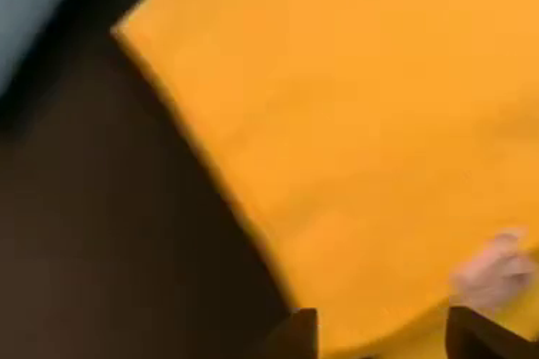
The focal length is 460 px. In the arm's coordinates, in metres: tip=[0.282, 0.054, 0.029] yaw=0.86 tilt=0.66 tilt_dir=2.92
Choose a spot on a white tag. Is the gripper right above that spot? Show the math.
White tag: at (495, 273)
Spot straight below the gripper: (406, 330)
Error right in the picture ≈ 0.026 m
Error up in the picture ≈ 0.016 m
Picture right, in the arm's axes = (cos(yaw), sin(yaw)) = (cos(0.86), sin(0.86)) = (0.652, 0.758)
Picture up, in the arm's axes = (-sin(yaw), cos(yaw)) = (-0.758, 0.652)
Move = error right * picture right + error up * picture up = 0.026 * (0.652, 0.758) + 0.016 * (-0.758, 0.652) = (0.005, 0.030) m
Goal = tip + move = (0.282, 0.054) + (0.005, 0.030) = (0.287, 0.084) m
Length of the move = sqrt(0.005^2 + 0.030^2) = 0.030 m
Lined up (within 0.02 m)? 0.030 >= 0.02, so no
